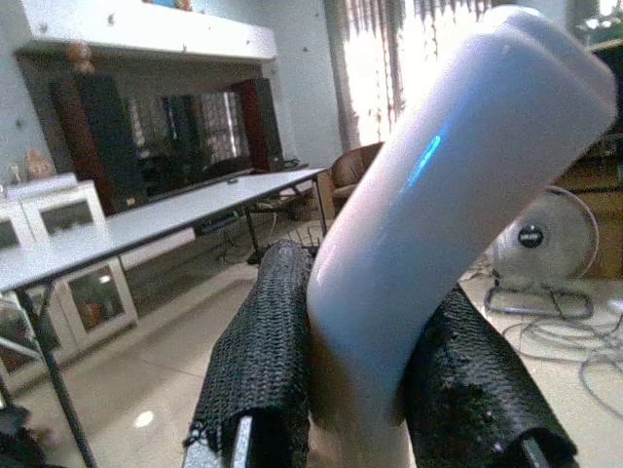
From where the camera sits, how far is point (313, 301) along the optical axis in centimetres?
7.2

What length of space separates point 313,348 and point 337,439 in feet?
0.070

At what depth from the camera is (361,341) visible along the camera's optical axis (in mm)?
67

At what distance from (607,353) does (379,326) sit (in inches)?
59.12

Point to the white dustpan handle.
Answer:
(438, 205)

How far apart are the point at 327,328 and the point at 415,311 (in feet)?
0.051

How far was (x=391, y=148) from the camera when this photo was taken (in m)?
0.067

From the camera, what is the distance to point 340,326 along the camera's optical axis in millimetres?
68

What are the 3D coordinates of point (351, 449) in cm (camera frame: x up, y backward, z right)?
(-4.3, -7.8, 0.8)

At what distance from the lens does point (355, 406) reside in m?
0.072

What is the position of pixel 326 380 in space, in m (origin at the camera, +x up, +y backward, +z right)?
(-0.027, -0.072, 0.003)

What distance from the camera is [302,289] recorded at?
76 millimetres

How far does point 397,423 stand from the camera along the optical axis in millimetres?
75

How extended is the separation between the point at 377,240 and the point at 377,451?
4.4 centimetres

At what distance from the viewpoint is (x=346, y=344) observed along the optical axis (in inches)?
2.68
